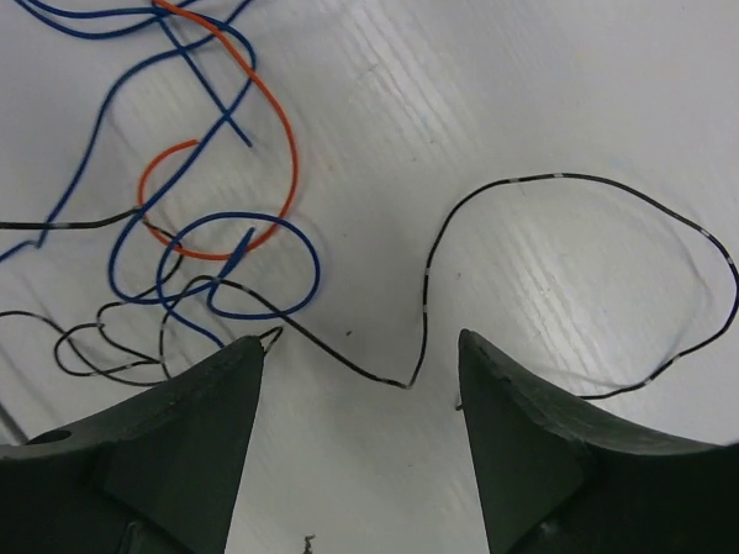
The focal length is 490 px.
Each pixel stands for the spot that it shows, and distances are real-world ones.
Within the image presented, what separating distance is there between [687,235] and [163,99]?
18.4 centimetres

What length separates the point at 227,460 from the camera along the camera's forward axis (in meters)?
0.114

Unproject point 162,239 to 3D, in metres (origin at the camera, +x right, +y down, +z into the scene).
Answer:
(-0.074, -0.013, 0.175)

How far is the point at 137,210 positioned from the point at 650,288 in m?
0.182

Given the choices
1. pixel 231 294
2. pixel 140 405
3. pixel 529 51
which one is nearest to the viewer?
pixel 140 405

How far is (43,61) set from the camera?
0.165m

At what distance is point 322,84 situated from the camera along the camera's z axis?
161mm

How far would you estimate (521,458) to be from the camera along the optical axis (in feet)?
0.285

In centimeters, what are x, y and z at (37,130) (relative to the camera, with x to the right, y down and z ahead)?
(-11.5, -5.1, 16.9)

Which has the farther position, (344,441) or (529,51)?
(344,441)

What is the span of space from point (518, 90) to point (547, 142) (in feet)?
0.063

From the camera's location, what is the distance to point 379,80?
159mm

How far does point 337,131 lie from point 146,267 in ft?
0.277

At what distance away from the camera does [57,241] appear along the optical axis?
177 mm

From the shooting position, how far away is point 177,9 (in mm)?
159

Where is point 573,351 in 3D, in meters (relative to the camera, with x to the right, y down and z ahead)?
(0.073, 0.027, 0.173)

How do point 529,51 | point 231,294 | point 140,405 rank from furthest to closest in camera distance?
point 231,294
point 529,51
point 140,405

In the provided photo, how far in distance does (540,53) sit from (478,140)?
0.108ft

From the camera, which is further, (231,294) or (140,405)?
(231,294)

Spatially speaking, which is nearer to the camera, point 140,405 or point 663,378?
point 140,405

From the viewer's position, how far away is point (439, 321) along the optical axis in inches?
6.86

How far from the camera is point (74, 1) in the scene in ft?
0.526

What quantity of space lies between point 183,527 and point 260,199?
109mm
